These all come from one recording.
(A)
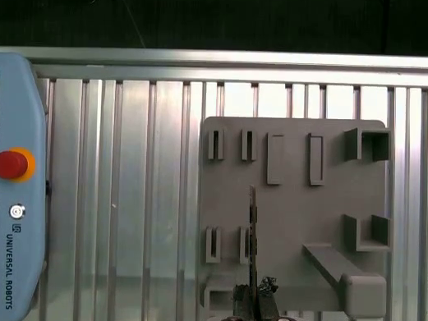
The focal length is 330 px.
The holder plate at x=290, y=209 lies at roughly 14.2 in from the camera.
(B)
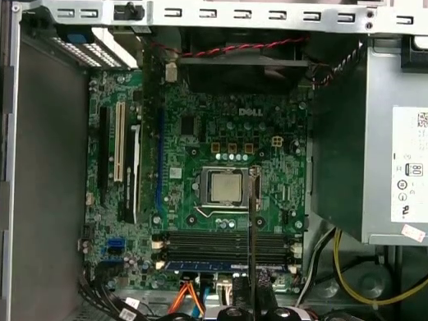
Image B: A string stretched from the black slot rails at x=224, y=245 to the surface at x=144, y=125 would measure 6.1 in.
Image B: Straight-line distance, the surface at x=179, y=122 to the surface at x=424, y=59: 9.4 in.
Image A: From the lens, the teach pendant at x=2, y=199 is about 14.0 in away.
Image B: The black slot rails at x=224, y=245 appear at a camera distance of 13.9 in.
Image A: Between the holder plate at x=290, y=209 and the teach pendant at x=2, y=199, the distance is 12.2 in.
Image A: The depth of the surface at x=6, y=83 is 14.2 in.
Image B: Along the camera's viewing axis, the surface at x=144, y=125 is 11.7 in out.
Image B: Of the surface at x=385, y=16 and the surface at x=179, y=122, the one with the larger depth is the surface at x=179, y=122.
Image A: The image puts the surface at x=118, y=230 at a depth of 14.9 in.
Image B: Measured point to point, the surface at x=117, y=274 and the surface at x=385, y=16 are 13.6 in apart.
